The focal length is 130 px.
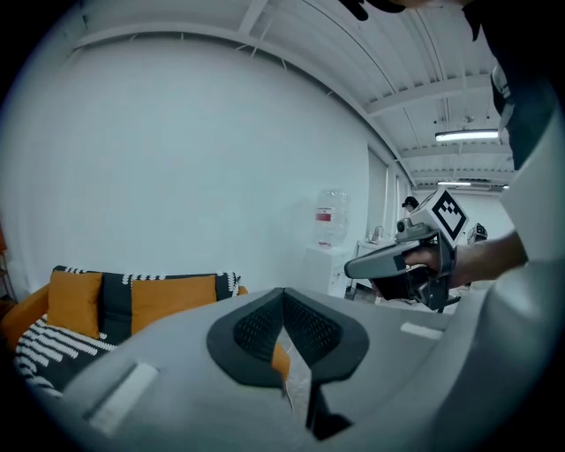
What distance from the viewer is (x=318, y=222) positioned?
1.059 meters

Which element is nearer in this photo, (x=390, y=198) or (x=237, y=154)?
(x=237, y=154)

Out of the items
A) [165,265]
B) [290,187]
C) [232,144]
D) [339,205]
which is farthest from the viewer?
[290,187]

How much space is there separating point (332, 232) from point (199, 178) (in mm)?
1008

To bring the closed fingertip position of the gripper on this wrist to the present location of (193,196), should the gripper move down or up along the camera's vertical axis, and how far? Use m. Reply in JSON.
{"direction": "up", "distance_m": 0.230}

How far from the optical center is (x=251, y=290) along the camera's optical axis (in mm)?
983

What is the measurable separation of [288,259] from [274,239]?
9.21 inches

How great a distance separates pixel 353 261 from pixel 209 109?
1.196 meters

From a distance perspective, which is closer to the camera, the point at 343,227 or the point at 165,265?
the point at 165,265

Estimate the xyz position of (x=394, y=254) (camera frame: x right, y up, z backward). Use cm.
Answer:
(14.3, -3.8, -13.7)

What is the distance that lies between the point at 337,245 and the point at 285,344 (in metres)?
0.947

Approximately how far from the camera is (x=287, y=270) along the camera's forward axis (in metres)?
1.149

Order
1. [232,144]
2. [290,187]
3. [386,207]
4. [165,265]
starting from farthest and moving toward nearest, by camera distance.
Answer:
[386,207] → [290,187] → [232,144] → [165,265]

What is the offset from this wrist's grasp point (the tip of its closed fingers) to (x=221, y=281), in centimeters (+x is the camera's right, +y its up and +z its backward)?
(-41.0, -32.6, -69.3)

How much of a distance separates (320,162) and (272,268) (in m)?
1.117

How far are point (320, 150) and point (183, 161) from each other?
1222 mm

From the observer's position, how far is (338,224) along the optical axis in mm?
970

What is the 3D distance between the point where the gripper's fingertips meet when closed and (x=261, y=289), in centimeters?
105.2

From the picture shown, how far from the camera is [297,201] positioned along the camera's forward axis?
1141 mm

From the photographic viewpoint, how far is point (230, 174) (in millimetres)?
842

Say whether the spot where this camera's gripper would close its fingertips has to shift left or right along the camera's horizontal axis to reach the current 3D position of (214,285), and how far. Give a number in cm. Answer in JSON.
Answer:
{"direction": "left", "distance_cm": 41.6}

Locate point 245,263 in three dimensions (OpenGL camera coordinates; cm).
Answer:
(-26.4, -29.1, -94.9)

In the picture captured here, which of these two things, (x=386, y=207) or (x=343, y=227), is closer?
(x=343, y=227)

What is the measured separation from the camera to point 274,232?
1054mm

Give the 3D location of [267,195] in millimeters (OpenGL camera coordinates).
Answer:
(-102, 222, -996)

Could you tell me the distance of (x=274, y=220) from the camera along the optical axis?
1045mm

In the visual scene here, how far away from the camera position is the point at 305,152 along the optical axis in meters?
1.151
